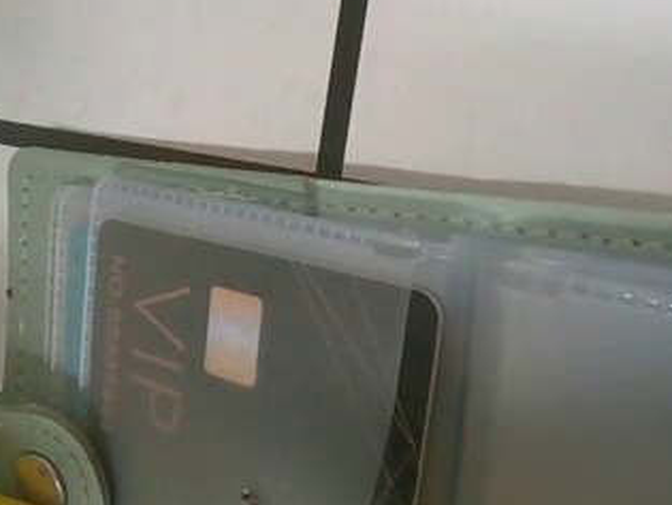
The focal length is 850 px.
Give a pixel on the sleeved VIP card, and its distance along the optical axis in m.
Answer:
(257, 454), 0.098 m

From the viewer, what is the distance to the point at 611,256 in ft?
0.246

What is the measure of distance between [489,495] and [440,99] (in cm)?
4.3

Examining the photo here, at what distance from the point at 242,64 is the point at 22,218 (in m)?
0.044

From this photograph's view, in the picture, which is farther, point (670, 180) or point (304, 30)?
point (304, 30)

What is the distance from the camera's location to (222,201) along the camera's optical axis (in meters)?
0.102

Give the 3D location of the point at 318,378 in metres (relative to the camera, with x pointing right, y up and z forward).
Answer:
(-0.002, -0.014, 0.092)

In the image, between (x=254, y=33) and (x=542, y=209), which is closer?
(x=542, y=209)

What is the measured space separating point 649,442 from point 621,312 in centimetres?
1.2

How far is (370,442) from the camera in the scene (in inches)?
3.48

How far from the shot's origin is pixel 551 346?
0.077 meters

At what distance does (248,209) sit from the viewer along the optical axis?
0.099 meters

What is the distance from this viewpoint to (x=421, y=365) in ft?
0.279

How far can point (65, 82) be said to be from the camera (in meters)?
0.134

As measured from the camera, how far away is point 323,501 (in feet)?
0.304

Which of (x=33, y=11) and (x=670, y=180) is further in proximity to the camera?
(x=33, y=11)

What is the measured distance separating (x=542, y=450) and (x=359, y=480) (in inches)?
0.85

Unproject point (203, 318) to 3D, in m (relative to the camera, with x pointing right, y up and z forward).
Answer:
(-0.016, -0.008, 0.104)
